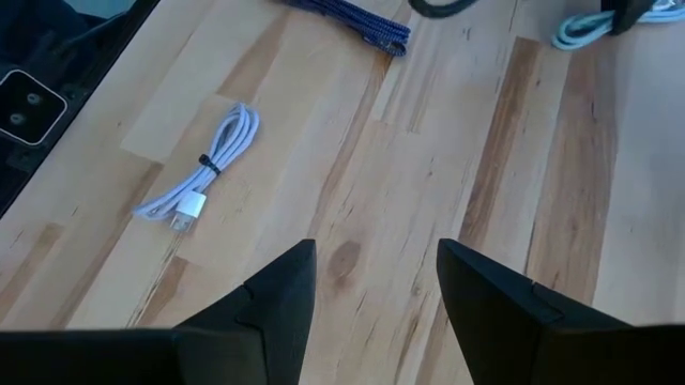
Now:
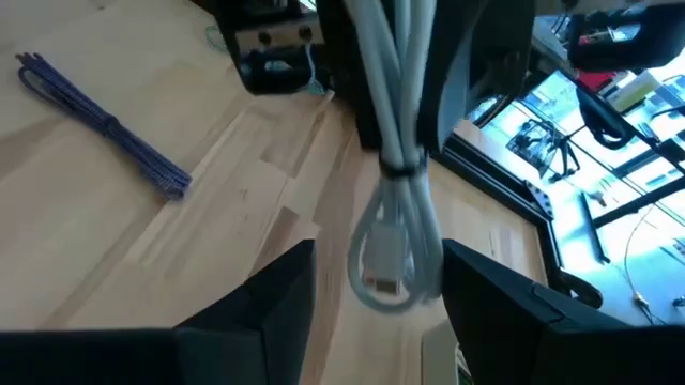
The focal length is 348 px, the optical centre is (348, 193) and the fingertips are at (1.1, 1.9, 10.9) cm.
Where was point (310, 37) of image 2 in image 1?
out of view
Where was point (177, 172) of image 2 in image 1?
[393, 25]
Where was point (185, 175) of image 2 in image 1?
[402, 27]
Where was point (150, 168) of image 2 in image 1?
[368, 29]
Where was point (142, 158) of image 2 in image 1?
[357, 19]
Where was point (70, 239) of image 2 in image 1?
[323, 111]
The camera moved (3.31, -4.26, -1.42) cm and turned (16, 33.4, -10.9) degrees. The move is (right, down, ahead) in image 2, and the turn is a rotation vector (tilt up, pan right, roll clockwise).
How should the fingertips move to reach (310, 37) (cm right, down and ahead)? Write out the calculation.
Same point in image 1: out of view, so can't triangulate
Depth by eye ≈ 14.7 cm
Right of the camera = (x - centre x) * depth / focal length = (310 - 348) * 14.7 / 348 = -1.6 cm
Down from the camera = (y - centre y) * depth / focal length = (37 - 193) * 14.7 / 348 = -6.6 cm
Offset = (right, down, depth) - fingertips = (-1.6, -6.6, 14.7) - (1.1, 1.9, 10.9) = (-2.7, -8.5, 3.8) cm
Between the fingers? no
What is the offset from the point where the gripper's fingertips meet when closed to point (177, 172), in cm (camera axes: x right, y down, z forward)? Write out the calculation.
Same point in image 1: (393, 25)
Lens distortion: small
Without the rotation = (393, 25) rotated by (-16, -33.4, 10.9) degrees = (207, 118)
Disparity in y = 118 - 172 = -54 px
Pixels from centre = 118 - 193 = -75 px
Depth = (focal length * move down - pixels from centre * move ahead) / disparity = (348 * (-4.26) - (-75) * (-1.42)) / (-54) = (-1482.48 - 106.5) / (-54) = -1588.98 / (-54) = 29.4 cm
Right of the camera ≈ -14.6 cm
Down from the camera ≈ -1.8 cm
Offset = (right, down, depth) - fingertips = (-14.6, -1.8, 29.4) - (1.1, 1.9, 10.9) = (-15.7, -3.7, 18.5) cm
Between the fingers? no
